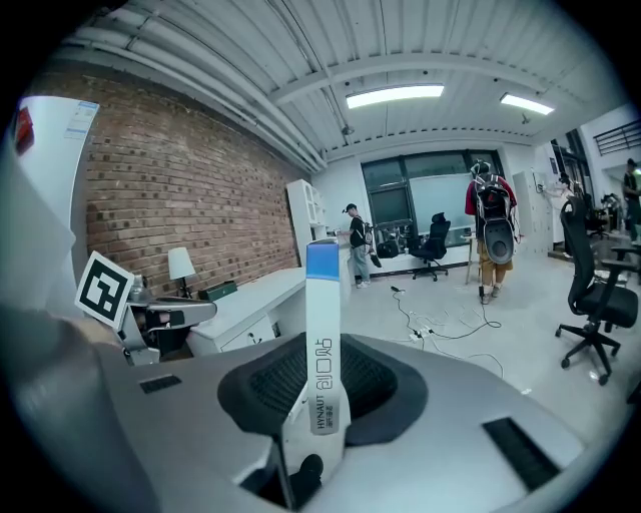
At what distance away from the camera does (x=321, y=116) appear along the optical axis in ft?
6.671

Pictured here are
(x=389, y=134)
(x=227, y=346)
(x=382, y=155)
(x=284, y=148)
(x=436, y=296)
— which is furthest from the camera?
(x=382, y=155)

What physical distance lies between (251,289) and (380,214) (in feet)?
10.545

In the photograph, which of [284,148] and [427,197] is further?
[427,197]

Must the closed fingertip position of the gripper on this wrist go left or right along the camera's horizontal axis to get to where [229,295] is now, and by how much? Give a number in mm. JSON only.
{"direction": "left", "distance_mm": 683}

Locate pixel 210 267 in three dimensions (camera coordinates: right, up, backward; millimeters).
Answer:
(-890, -95, -1060)

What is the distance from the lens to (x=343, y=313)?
2031 millimetres

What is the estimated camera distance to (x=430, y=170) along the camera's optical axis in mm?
2832

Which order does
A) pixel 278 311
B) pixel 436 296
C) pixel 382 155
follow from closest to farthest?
pixel 278 311 < pixel 436 296 < pixel 382 155

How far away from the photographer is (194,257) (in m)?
0.941

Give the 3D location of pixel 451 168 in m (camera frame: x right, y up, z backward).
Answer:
(3.047, 2.037, -2.639)

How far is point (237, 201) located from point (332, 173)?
2562 millimetres

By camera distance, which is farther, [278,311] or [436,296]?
[436,296]

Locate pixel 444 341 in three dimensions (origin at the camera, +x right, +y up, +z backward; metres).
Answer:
(1.053, -0.741, -0.993)

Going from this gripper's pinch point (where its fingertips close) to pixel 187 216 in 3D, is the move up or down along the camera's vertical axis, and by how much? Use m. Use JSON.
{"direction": "up", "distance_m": 0.340}

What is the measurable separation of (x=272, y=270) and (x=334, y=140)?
9.686 ft

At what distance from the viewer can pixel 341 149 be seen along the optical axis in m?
3.053

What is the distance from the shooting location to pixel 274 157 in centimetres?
210.8

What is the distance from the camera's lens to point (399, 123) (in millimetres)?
2243

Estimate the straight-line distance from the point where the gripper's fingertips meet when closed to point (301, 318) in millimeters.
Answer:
1435

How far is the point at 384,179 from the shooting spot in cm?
324.1

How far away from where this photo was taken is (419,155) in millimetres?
2857

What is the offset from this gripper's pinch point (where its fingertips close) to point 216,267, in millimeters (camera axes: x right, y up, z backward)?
(-864, -45, -1008)

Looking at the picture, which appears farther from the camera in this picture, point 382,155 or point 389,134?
point 382,155

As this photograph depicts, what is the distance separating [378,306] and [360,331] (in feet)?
2.020

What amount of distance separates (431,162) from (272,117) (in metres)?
3.467

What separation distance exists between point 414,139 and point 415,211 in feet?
5.283
